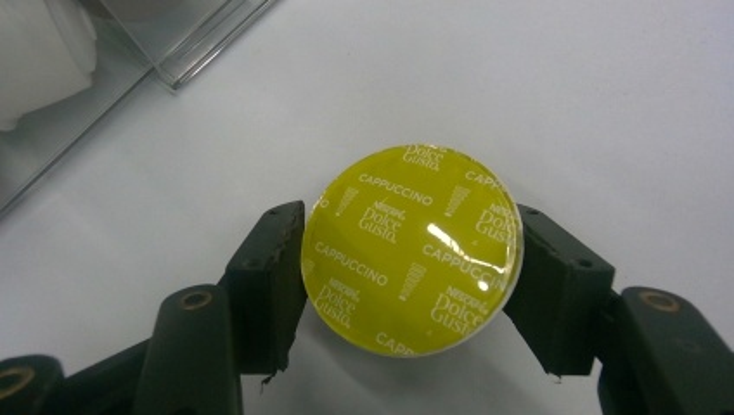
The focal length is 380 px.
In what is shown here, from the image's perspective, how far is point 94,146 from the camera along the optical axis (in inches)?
5.34

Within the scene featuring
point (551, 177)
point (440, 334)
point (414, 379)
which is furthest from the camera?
point (551, 177)

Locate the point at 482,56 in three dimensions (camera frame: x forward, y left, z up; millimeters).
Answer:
(149, -46, 60)

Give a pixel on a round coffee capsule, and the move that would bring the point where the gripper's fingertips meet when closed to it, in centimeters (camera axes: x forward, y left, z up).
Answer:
[412, 260], offset (-3.3, -0.1, -0.5)

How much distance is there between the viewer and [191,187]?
131 millimetres

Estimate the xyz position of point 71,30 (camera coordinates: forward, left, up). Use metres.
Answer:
(0.110, 0.087, 0.052)

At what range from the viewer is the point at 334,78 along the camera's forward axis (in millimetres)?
145

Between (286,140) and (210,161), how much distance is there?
0.092 ft

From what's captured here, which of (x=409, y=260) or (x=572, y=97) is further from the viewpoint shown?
(x=572, y=97)

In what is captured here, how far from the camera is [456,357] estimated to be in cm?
11.5

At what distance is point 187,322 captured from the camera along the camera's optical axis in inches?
2.37

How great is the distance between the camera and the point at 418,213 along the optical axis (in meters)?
0.082

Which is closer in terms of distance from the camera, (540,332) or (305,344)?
(540,332)

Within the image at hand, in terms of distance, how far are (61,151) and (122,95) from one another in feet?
0.095

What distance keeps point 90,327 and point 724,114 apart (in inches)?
9.23

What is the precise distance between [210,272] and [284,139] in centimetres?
5.3

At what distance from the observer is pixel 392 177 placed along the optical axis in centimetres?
8.6

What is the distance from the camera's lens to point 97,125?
0.453 feet
